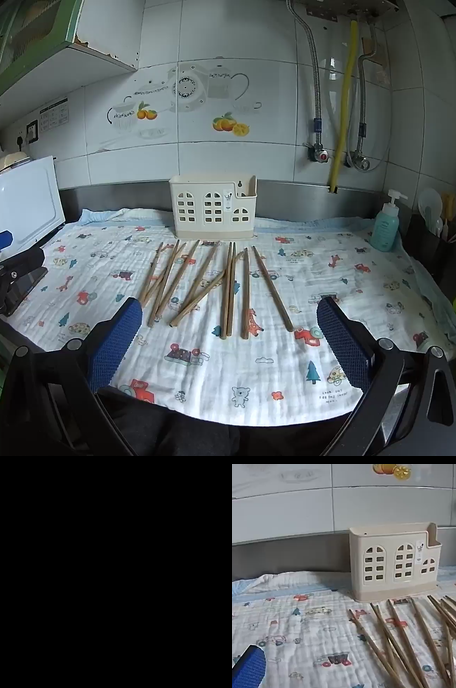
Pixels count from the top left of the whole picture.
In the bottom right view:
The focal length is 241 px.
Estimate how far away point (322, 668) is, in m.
0.32
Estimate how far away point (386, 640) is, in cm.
37.2
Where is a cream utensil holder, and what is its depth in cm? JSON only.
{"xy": [394, 568], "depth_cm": 47.3}
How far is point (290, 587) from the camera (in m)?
0.54
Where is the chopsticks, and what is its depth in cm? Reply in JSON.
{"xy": [431, 643], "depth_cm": 36.0}
